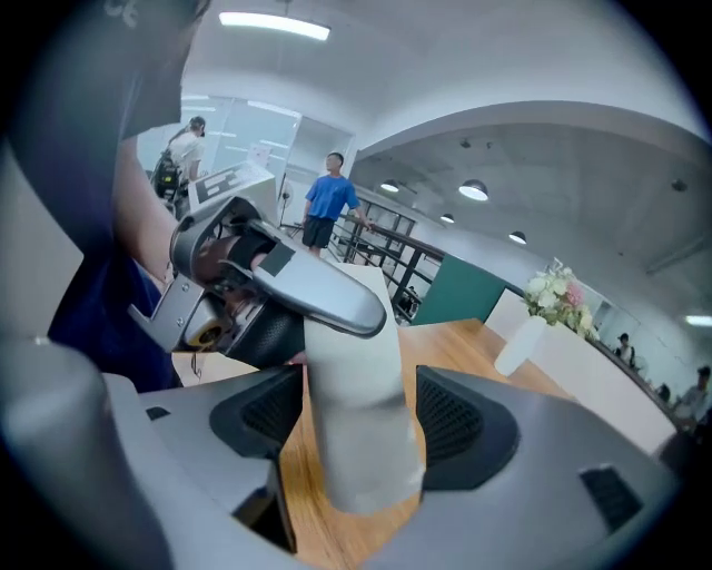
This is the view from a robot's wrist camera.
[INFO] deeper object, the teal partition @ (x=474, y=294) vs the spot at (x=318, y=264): teal partition @ (x=474, y=294)
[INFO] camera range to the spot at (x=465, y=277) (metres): 0.846
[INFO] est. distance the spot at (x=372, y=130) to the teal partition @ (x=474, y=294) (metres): 2.907
